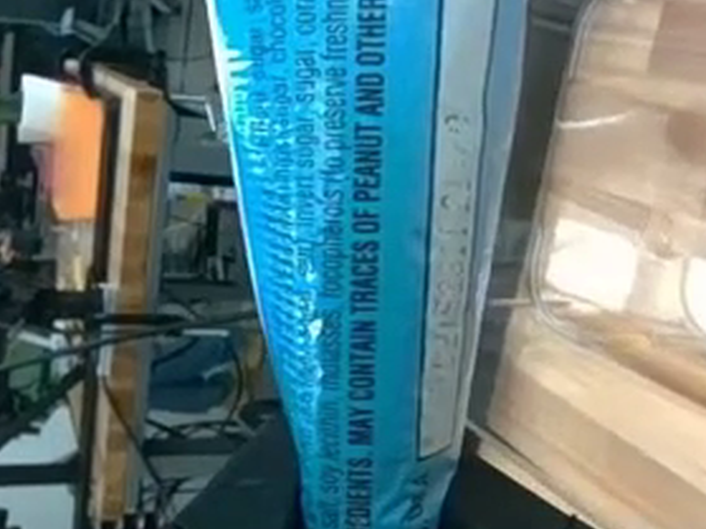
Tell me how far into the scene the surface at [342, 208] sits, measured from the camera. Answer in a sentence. The image puts the surface at [342, 208] at a depth of 7.2 centimeters.
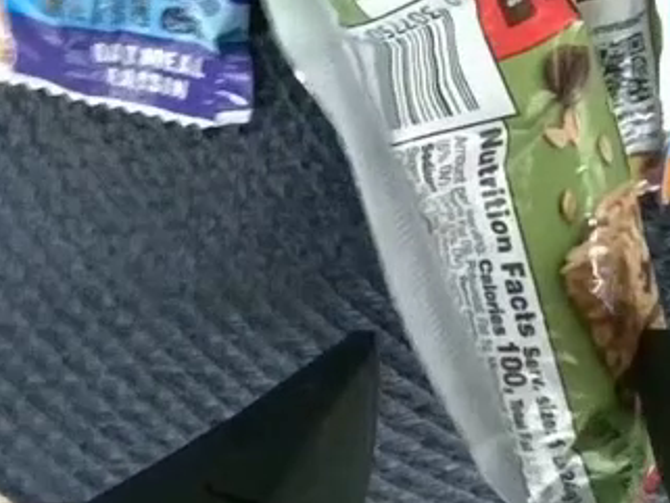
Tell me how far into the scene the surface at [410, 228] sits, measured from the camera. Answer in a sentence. The image puts the surface at [410, 228] at a depth of 9.9 centimeters.
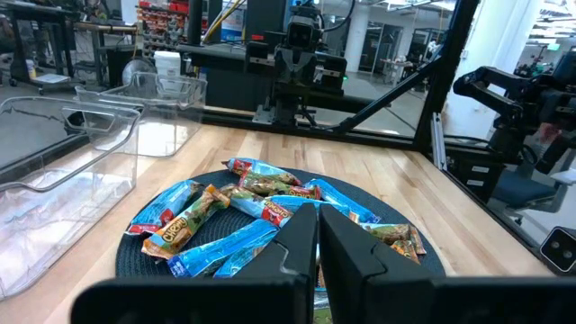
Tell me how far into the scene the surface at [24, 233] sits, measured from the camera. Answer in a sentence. The image puts the surface at [24, 233] at a depth of 26.0 centimeters.
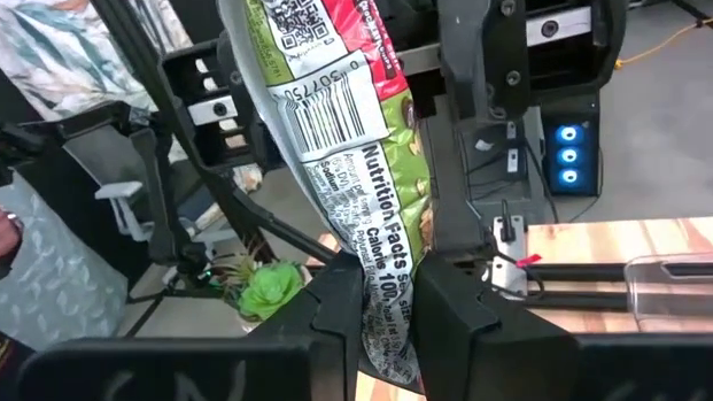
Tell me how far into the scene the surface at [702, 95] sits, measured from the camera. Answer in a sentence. The image puts the surface at [702, 95] at a depth of 224.7 centimeters.
